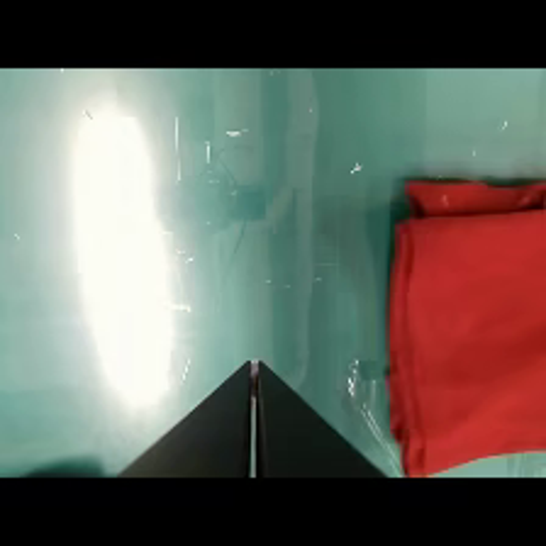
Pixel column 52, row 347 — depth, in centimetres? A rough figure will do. 37 centimetres.
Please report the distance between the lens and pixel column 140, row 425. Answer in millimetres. 383 millimetres.
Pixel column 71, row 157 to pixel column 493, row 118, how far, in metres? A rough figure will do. 0.25 metres.
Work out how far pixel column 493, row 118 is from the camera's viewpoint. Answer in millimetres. 342 millimetres.
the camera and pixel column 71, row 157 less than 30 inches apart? Yes.
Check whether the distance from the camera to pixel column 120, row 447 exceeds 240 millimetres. Yes.
